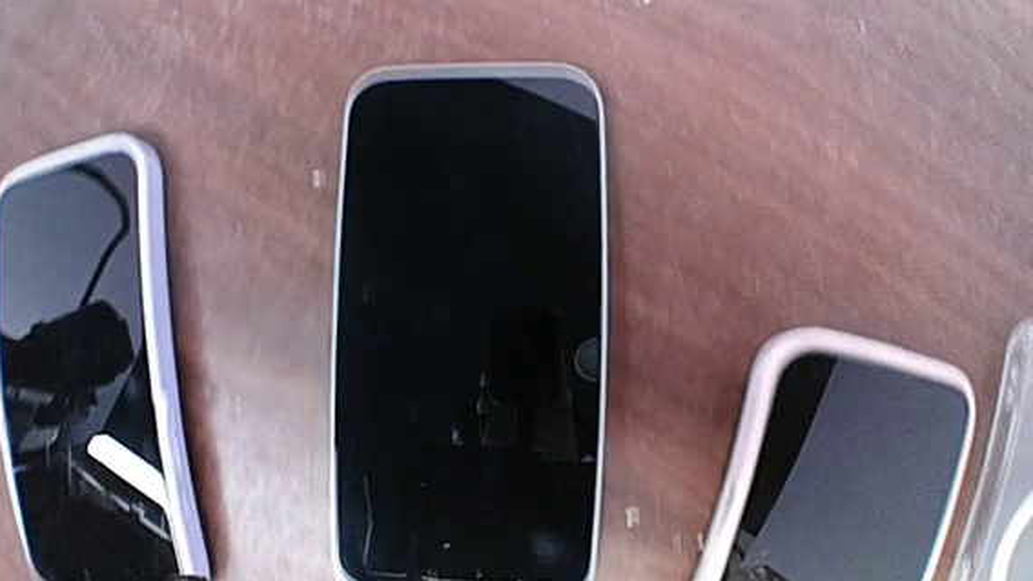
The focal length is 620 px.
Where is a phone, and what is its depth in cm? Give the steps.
Position in the image: (472, 223)
Endpoints: (333, 332), (605, 336)
Apparent span = √((605 - 333)² + (336 - 332)²) = 272 px
Physical span ≈ 7.1 cm
Distance from the camera = focal length · physical span / apparent span = 620 · 7.1 / 272 = 16.2 cm
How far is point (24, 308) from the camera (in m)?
0.17
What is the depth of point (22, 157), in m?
0.19
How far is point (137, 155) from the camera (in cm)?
17.1
